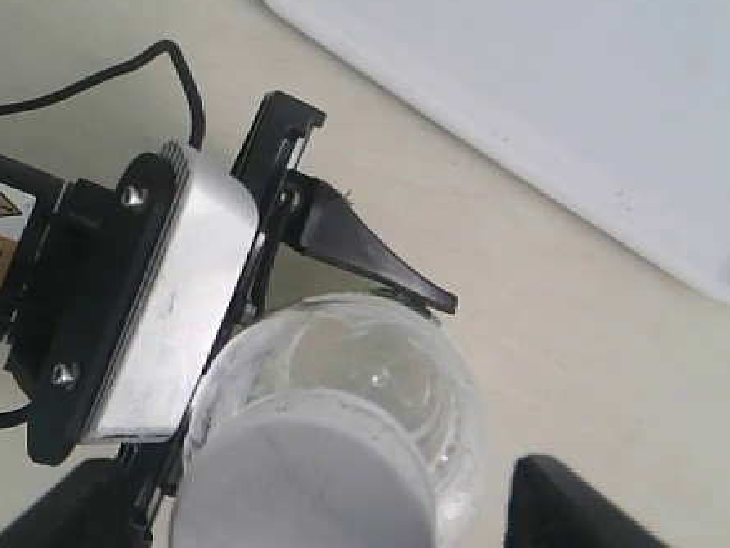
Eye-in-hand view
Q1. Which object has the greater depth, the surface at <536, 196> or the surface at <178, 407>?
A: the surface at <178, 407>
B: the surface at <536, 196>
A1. B: the surface at <536, 196>

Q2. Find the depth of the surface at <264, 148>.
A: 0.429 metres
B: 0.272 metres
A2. B: 0.272 metres

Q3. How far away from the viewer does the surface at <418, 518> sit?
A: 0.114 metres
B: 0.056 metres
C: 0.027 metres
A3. A: 0.114 metres

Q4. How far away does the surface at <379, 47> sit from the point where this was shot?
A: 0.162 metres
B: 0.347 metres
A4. B: 0.347 metres

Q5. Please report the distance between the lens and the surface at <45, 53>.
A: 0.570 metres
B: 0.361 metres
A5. B: 0.361 metres

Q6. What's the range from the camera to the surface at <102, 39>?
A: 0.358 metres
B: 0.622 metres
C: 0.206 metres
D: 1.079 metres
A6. A: 0.358 metres

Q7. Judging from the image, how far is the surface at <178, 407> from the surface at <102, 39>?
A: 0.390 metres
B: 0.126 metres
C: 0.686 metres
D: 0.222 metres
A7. D: 0.222 metres

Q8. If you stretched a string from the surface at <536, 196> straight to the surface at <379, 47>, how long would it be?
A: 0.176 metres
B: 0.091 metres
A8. B: 0.091 metres

